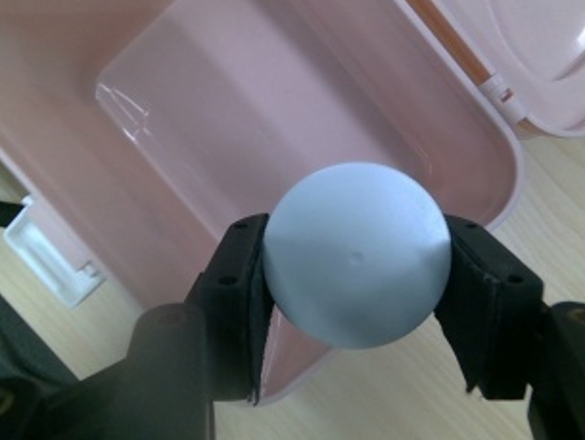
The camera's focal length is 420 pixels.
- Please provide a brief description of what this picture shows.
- A black gripper holds a pale blue, round object above an open pink plastic container on a light wood-grained surface.
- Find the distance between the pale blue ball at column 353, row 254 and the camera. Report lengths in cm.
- 8.5 cm.
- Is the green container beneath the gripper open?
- The container is open, but it is pink rather than green.
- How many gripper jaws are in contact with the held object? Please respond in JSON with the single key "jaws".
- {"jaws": 2}
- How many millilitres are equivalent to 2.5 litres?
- 2.5 litres is equivalent to 2,500 millilitres.
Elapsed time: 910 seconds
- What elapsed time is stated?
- 910 seconds
